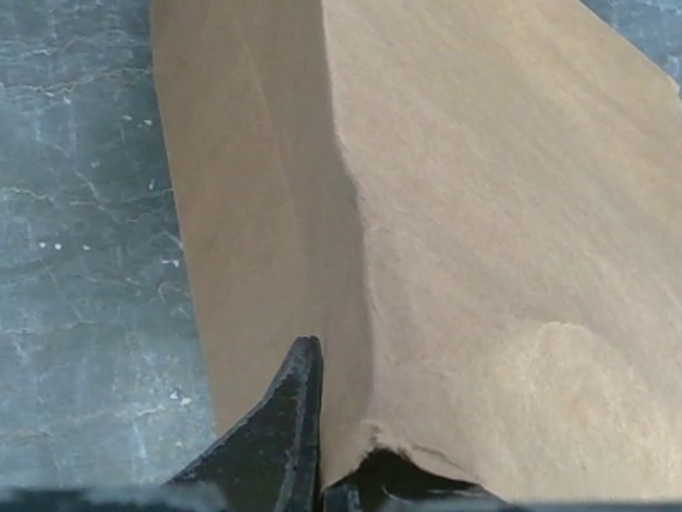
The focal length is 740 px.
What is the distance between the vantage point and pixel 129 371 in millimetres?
399

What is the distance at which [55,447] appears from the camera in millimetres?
388

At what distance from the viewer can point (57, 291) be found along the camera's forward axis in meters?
0.375

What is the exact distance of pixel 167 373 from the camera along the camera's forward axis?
408 millimetres

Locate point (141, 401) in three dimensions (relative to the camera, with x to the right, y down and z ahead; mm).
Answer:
(-110, 79, 405)

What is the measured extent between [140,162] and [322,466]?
32.0cm

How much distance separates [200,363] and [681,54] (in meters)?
0.402

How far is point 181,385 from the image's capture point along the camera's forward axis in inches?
16.24

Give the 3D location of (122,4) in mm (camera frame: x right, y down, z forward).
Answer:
(-108, -124, 365)

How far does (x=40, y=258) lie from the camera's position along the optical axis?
369mm

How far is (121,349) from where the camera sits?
1.295 feet

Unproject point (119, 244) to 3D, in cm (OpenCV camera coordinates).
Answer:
(-11.6, -0.6, 38.5)

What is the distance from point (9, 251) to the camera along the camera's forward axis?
0.362 metres

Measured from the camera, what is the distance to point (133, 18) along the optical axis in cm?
36.8

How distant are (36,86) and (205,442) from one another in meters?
0.212
